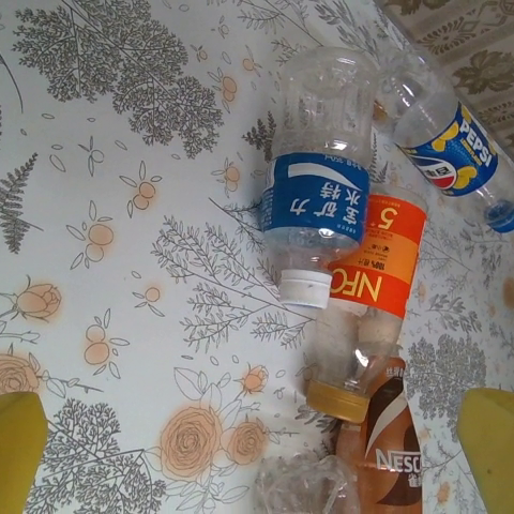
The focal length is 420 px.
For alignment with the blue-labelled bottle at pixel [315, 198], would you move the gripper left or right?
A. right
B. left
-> A.
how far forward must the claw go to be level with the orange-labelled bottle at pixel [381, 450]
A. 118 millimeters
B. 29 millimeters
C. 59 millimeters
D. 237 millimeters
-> A.
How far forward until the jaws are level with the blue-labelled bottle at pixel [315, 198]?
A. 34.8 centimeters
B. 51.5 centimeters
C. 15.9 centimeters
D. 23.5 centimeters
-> C.
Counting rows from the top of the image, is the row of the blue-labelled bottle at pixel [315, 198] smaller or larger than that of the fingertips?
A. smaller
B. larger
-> A.
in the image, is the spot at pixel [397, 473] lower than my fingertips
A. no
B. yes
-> B.
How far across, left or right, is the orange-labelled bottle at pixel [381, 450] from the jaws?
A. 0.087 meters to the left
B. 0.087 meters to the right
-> B.
